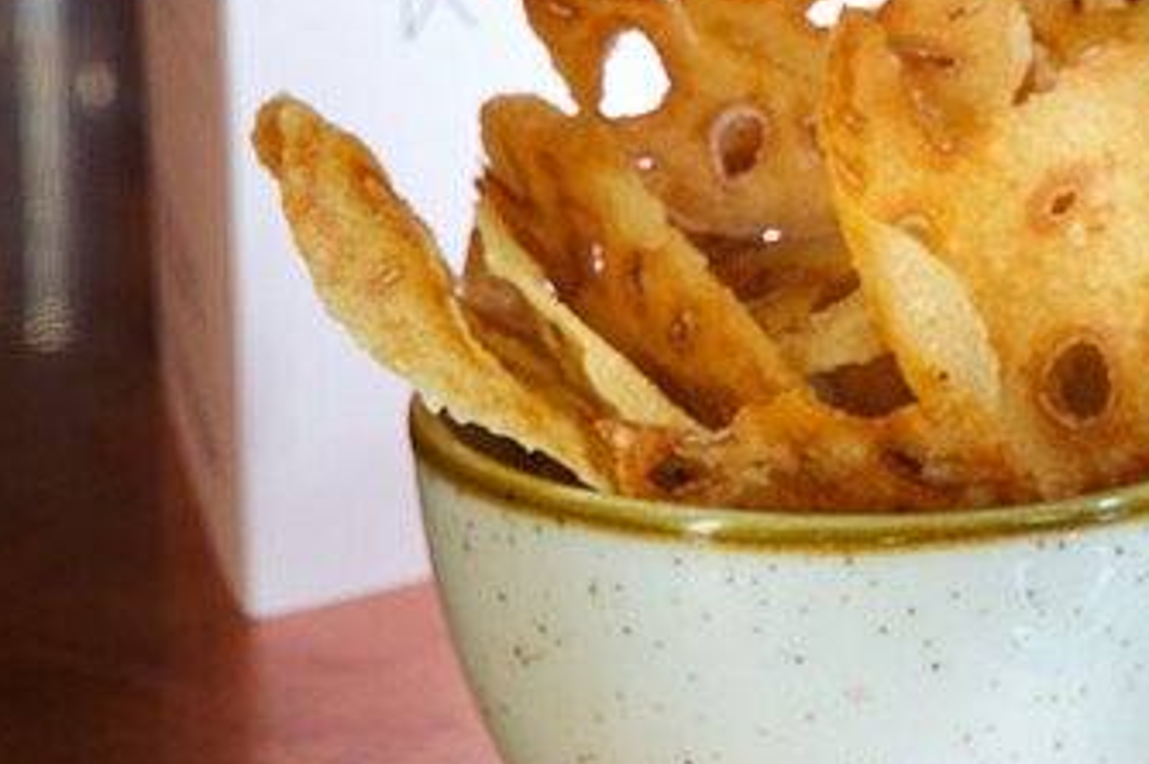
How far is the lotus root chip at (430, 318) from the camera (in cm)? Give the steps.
Opposite edges: (269, 100), (594, 487)
Real size: about 5.2 cm
Apparent size = sqrt((594 - 269)^2 + (487 - 100)^2) = 505 px
Focal length: about 9310 px
Distance from the camera = focal length * real size / apparent size = 9310 * 5.2 / 505 = 95.9 cm
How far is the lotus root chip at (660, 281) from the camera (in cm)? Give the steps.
Opposite edges: (492, 98), (736, 412)
Real size: about 4.2 cm
Apparent size = sqrt((736 - 492)^2 + (412 - 98)^2) = 398 px
Distance from the camera = focal length * real size / apparent size = 9310 * 4.2 / 398 = 98.2 cm
